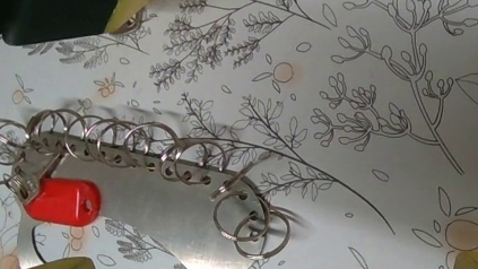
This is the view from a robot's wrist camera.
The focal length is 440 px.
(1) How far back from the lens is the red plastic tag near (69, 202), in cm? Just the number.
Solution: 21.6
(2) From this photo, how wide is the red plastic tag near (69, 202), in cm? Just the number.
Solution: 2.2
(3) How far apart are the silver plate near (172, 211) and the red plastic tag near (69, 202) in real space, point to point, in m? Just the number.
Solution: 0.057
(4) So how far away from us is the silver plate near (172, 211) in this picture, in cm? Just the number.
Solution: 19.9
